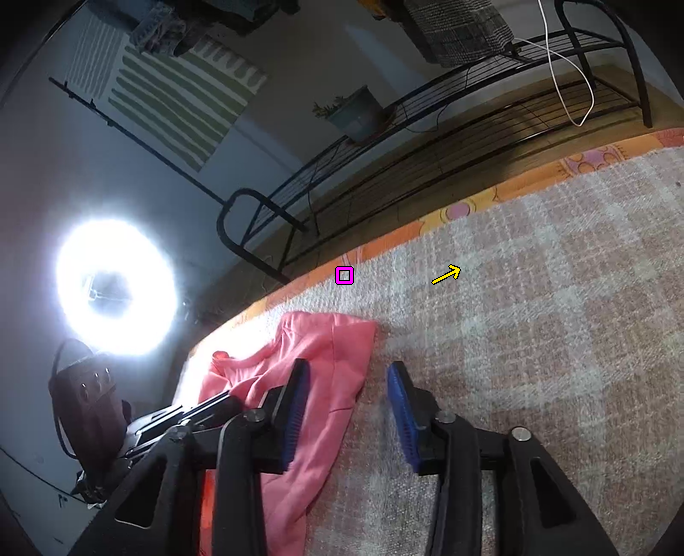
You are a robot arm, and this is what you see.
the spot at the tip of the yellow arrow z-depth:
13.3cm.
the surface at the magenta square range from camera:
21.0cm.
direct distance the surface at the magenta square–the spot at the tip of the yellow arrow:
9.9cm.
